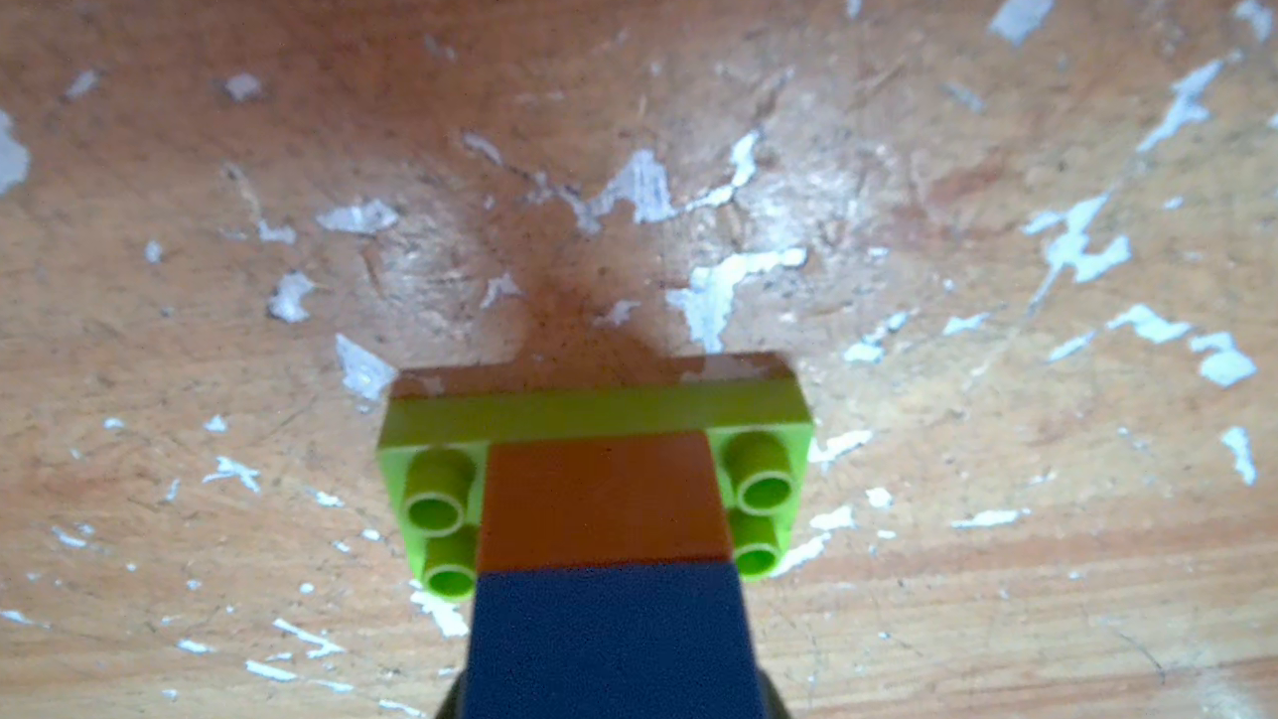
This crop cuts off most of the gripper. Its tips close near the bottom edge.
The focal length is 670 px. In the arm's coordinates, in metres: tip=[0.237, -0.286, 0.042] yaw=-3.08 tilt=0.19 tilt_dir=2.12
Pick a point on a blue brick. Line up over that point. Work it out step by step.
Blue brick: pixel (607, 664)
Where the gripper would land: (589, 517)
Gap right in the picture ≈ 0.000 m
Gap up in the picture ≈ 0.027 m, after correcting for the viewing angle (in raw pixels, the point is below the landing spot)
Picture right, in the arm's axes = (cos(yaw), sin(yaw)) = (cos(-3.08), sin(-3.08)) = (-0.998, -0.062)
Picture up, in the arm's axes = (-sin(yaw), cos(yaw)) = (0.062, -0.998)
Move = gap right × picture right + gap up × picture up = 0.000 × (-0.998, -0.062) + 0.027 × (0.062, -0.998) = (0.002, -0.027) m
Goal = tip + move = (0.237, -0.286) + (0.002, -0.027) = (0.239, -0.313) m
Length of the move = √(0.002² + (-0.027)²) = 0.027 m
Lined up before moving (within 0.02 m)? 0.027 ≥ 0.02, so no
